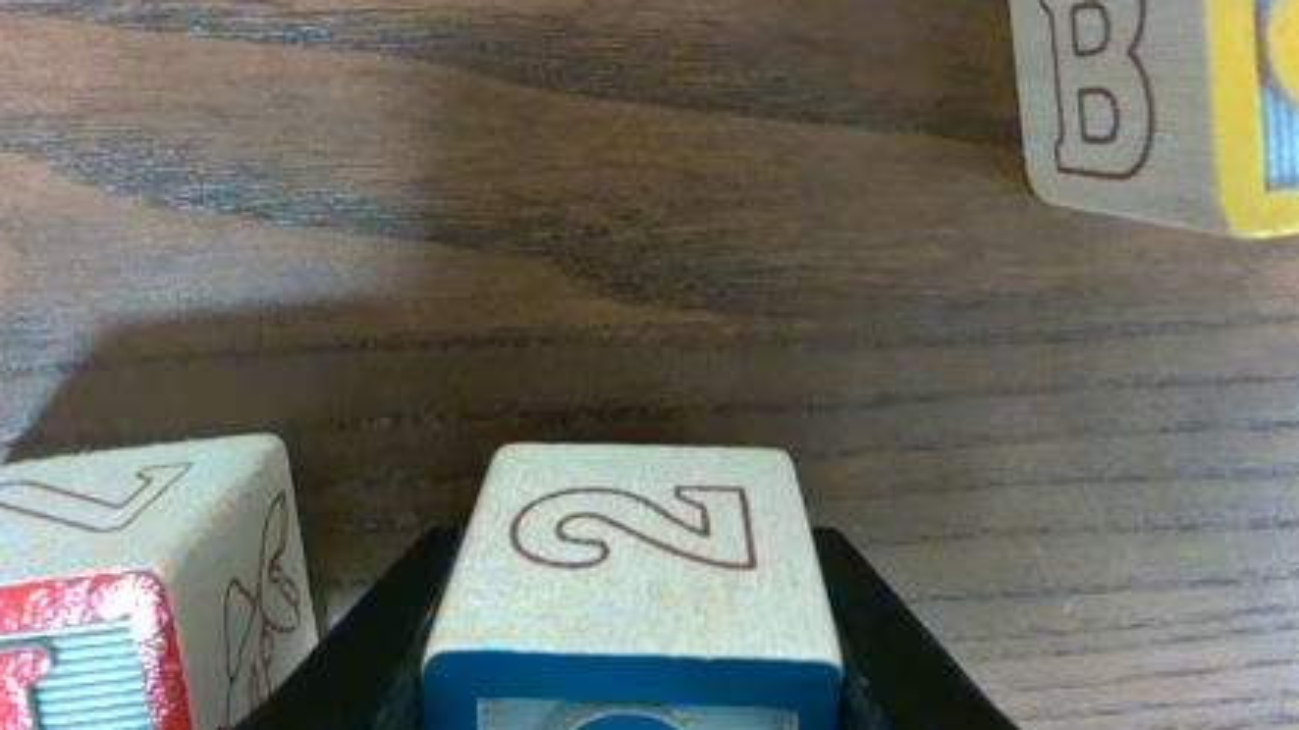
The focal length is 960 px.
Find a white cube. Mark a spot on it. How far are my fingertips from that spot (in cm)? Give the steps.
Where the fingertips would meet: pixel (610, 580), depth: about 9.5 cm
White cube: pixel (634, 649), depth: about 6.7 cm
Forward = object depth - fingertip depth = 6.7 - 9.5 = -2.8 cm
Right of the fingertips: about 0.2 cm
Down from the fingertips: about -0.5 cm
Straight-line distance = sqrt(forward^2 + right^2 + down^2) = sqrt((-2.8)^2 + 0.2^2 + (-0.5)^2) = 2.9 cm
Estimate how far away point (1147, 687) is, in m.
0.108
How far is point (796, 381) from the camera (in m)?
0.101
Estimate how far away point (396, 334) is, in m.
0.098
